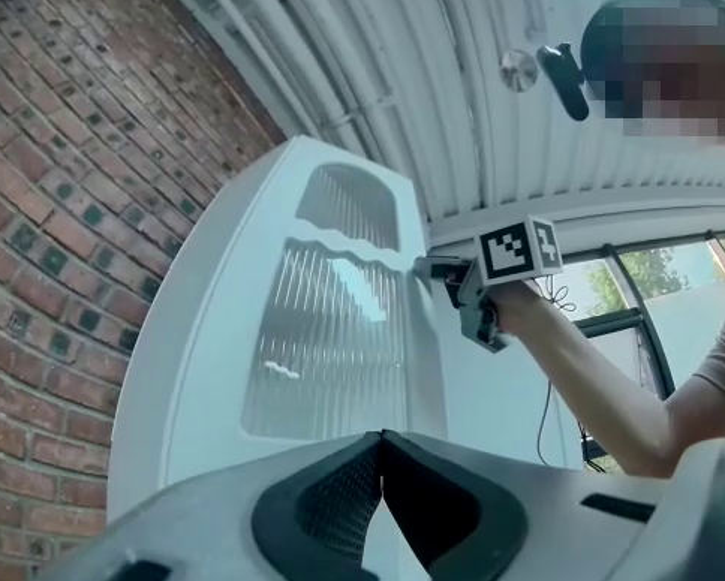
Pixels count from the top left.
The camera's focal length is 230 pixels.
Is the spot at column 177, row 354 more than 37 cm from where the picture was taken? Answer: no
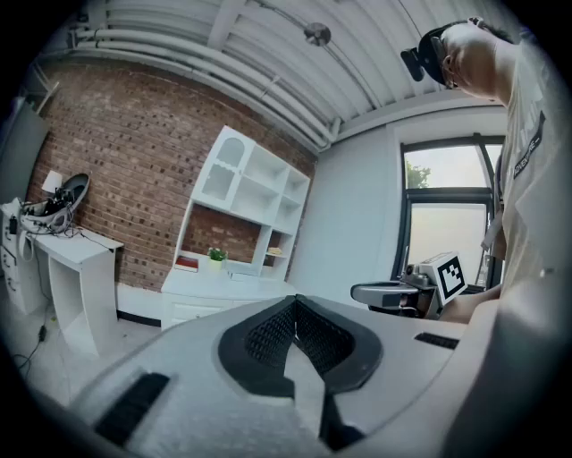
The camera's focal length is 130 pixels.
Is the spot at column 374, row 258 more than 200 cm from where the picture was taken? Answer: no
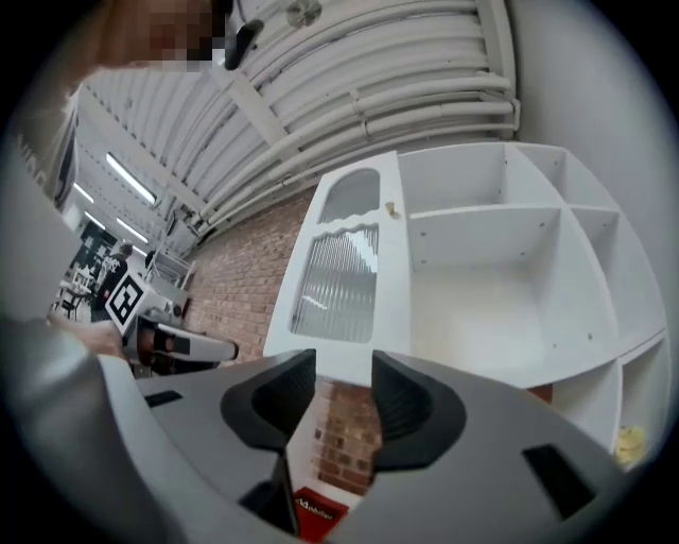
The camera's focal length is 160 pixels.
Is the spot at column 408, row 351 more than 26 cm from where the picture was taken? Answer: no
